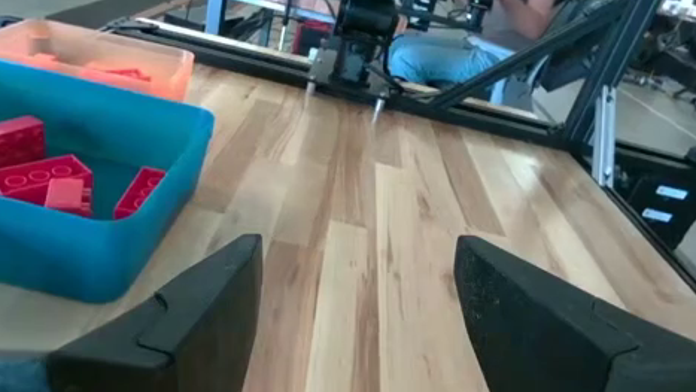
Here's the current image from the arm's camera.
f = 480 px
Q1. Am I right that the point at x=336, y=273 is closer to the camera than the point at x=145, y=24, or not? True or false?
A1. true

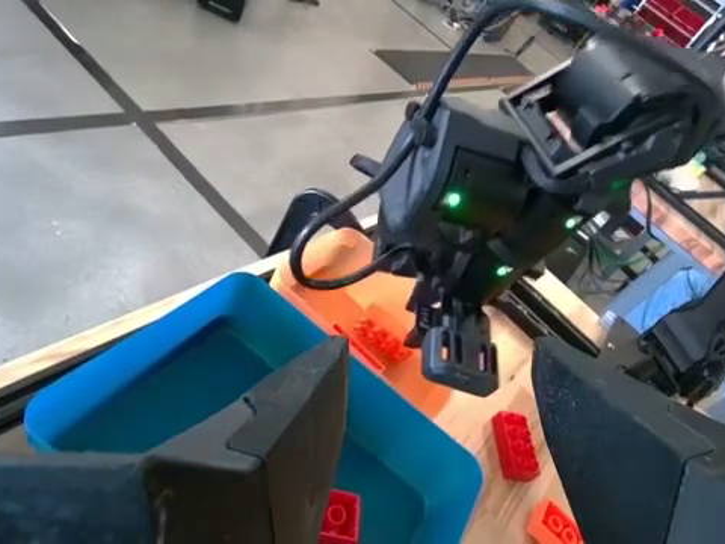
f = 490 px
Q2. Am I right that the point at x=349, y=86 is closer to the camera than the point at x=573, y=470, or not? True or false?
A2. false

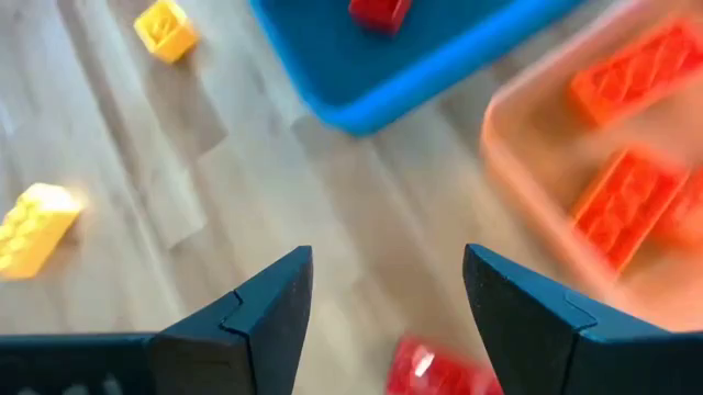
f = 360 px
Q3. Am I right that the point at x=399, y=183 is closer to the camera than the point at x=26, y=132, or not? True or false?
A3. true

